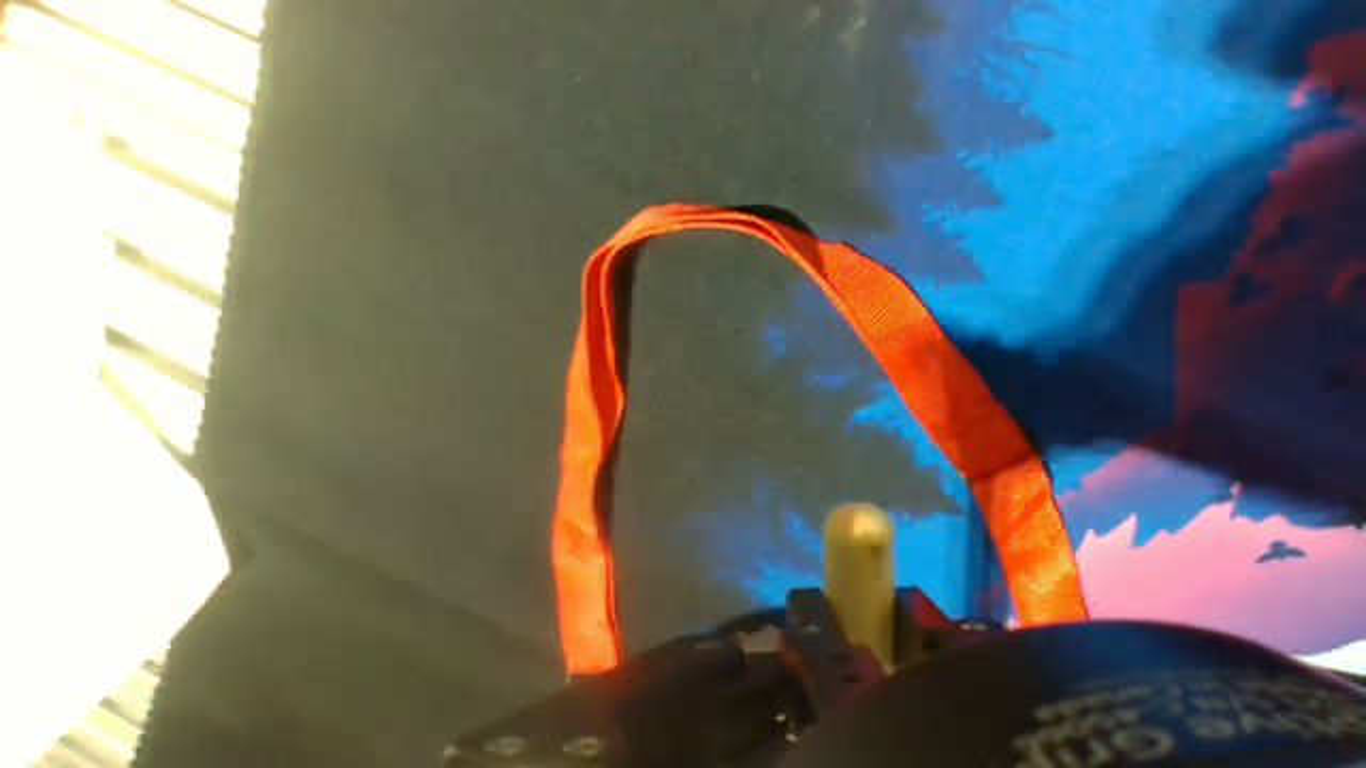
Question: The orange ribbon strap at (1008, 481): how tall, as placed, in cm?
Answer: 1.7 centimeters

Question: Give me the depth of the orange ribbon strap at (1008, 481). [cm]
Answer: 33.8 centimeters

